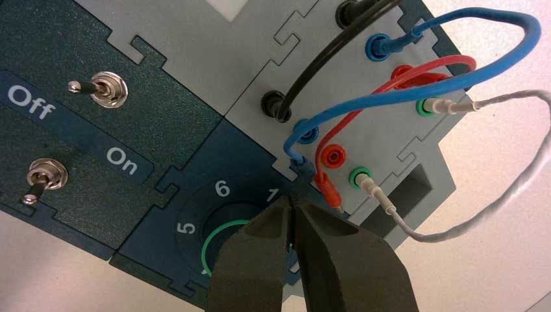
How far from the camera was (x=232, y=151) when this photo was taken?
149 millimetres

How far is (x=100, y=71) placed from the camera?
0.13m

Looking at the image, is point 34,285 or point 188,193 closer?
point 188,193

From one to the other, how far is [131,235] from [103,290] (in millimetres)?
158

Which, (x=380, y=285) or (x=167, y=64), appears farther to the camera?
(x=167, y=64)

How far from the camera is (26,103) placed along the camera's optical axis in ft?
0.41

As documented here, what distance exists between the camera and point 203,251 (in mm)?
141

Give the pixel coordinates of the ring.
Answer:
[204,250]

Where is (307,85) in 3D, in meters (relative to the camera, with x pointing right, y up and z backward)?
(0.017, 0.036, -0.143)

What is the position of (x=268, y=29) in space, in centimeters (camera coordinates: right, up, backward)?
(-0.3, 6.0, -13.3)

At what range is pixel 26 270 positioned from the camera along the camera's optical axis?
0.795ft

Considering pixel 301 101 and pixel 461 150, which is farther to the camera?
pixel 461 150

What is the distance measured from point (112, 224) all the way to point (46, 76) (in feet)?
0.26

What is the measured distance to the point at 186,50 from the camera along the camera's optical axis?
0.426 feet

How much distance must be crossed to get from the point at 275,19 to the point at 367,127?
76 millimetres

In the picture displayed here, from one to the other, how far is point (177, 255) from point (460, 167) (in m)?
0.28

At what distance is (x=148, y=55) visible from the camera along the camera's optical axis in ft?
0.42

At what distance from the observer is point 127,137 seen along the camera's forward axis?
13.8 cm
